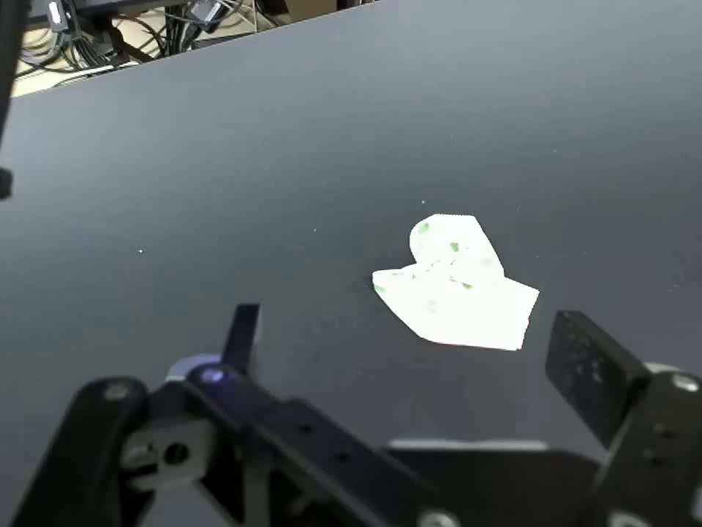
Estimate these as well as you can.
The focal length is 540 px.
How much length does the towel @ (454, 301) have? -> Somewhere around 0.177 m.
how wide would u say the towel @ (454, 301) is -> Roughly 0.122 m.
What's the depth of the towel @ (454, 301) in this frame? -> Somewhere near 0.598 m.
